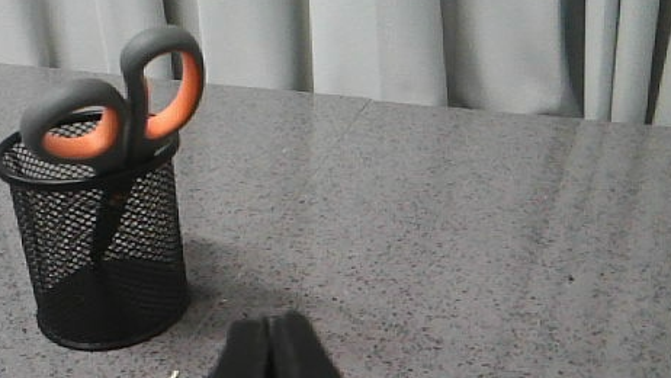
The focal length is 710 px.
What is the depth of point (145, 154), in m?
0.32
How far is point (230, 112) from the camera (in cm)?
65.2
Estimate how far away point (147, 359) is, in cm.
35.1
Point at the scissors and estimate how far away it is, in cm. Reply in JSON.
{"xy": [129, 134], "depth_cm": 30.3}
